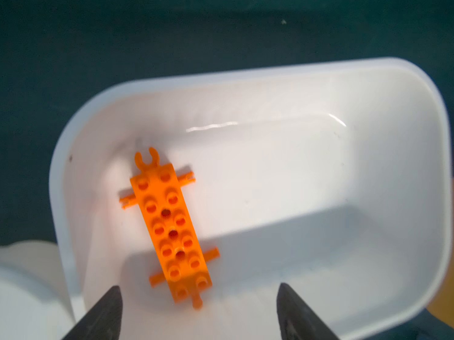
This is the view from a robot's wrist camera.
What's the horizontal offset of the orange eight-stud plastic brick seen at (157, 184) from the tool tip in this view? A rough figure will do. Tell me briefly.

Estimate: 3 cm to the left.

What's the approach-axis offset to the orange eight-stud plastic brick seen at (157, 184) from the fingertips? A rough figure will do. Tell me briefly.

Estimated 6 cm.

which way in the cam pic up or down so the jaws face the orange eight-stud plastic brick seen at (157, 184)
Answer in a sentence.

Nudge it up.

